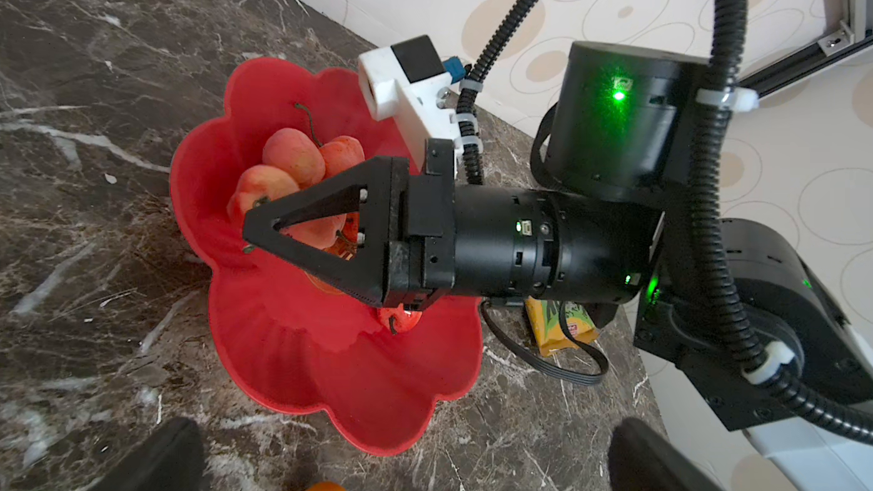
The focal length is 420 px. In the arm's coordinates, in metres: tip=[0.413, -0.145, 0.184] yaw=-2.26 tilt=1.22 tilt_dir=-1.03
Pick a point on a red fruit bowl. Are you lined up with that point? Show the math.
Red fruit bowl: pixel (307, 352)
Going straight down, the gripper lands at: (154, 484)
Gap right in the image ≈ 0.065 m
Gap up in the image ≈ 0.069 m
Image right, in the arm's axes = (cos(yaw), sin(yaw)) = (cos(-2.26), sin(-2.26)) = (-0.636, -0.772)
Image up, in the arm's axes = (-sin(yaw), cos(yaw)) = (0.772, -0.636)
Move = gap right × image right + gap up × image up = 0.065 × (-0.636, -0.772) + 0.069 × (0.772, -0.636) = (0.012, -0.094) m
New position = tip + move = (0.413, -0.145) + (0.012, -0.094) = (0.425, -0.239) m
Distance to move = √(0.012² + (-0.094)²) = 0.095 m
Lined up (within 0.02 m)? 0.095 ≥ 0.02, so no
